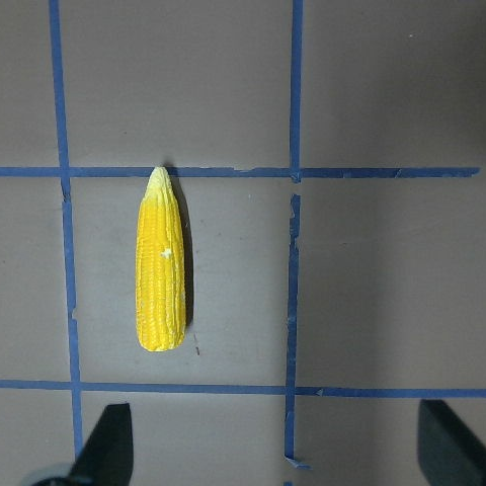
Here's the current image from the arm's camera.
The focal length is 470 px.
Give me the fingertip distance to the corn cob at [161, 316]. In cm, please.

32.3 centimetres

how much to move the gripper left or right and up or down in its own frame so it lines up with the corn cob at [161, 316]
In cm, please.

left 8.6 centimetres, down 4.8 centimetres

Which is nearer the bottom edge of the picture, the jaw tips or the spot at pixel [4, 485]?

the spot at pixel [4, 485]

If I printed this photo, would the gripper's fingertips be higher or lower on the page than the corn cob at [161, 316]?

lower

